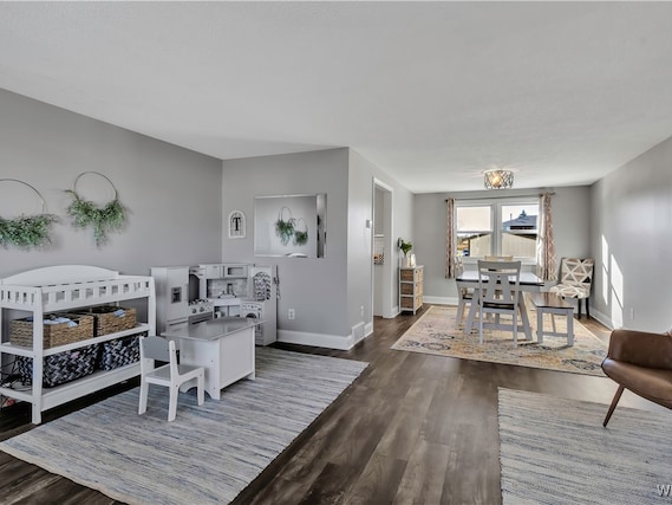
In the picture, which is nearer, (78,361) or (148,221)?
(78,361)

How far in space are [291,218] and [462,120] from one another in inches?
88.4

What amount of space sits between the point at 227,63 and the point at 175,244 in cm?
247

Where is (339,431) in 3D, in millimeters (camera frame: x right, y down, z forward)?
(27, 1167, 2239)

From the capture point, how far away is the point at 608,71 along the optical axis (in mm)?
2079

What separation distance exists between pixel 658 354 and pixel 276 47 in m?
3.05

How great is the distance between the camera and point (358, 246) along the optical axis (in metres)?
4.28

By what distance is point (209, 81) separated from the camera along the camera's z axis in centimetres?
237

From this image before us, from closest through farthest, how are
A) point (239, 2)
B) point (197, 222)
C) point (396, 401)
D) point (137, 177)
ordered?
point (239, 2), point (396, 401), point (137, 177), point (197, 222)

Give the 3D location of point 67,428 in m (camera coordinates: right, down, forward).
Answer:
(-1.73, 1.14, 2.28)

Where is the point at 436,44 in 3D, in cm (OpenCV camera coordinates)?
(55, -114, 185)

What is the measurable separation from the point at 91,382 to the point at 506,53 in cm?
371

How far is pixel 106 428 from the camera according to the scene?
228 cm

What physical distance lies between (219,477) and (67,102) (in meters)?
2.98

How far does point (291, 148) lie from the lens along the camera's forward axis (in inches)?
160

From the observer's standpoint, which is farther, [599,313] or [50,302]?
[599,313]

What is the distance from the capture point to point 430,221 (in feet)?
23.6

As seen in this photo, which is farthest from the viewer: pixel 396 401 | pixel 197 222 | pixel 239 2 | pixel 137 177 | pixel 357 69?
pixel 197 222

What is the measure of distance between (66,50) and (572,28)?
2754 mm

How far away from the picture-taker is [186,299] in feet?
12.2

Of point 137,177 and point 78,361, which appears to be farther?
point 137,177

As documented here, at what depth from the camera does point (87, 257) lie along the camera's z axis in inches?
124

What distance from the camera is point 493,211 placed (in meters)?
6.76
